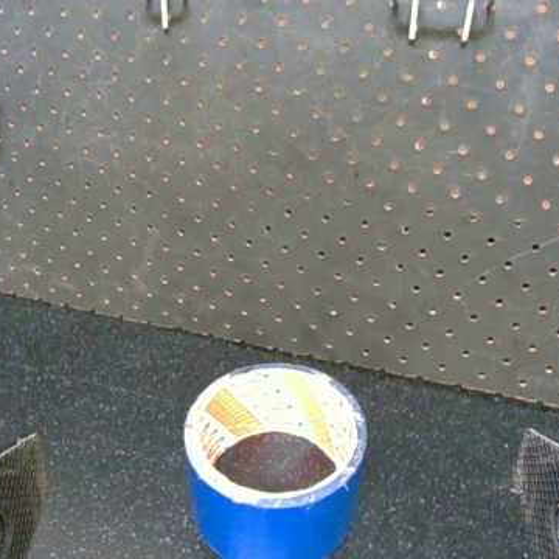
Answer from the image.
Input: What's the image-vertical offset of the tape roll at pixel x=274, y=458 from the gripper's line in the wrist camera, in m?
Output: 0.151 down
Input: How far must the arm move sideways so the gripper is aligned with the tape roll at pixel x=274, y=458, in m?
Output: 0.007 left
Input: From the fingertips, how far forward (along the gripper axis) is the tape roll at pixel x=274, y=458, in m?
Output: 0.135
